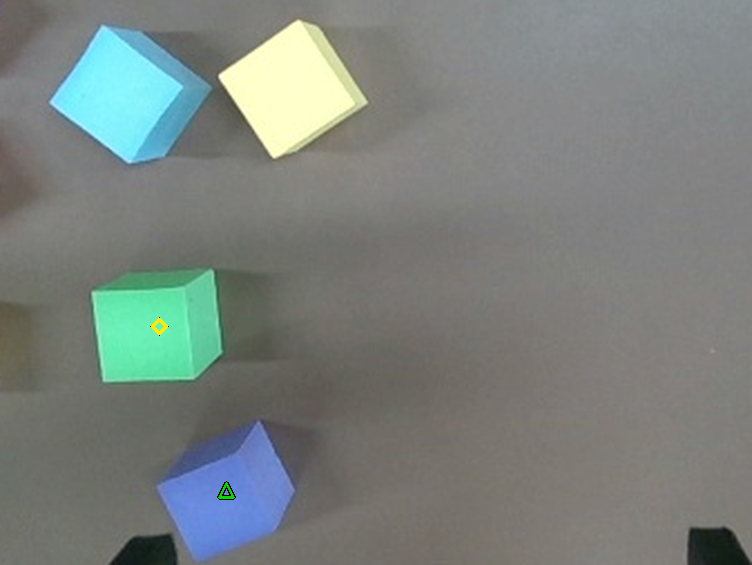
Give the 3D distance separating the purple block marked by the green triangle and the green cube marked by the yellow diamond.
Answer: Approximately 11.6 cm
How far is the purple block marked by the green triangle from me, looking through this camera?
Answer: Approximately 56.5 cm
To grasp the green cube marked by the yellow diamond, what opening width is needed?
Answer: Approximately 8.0 cm
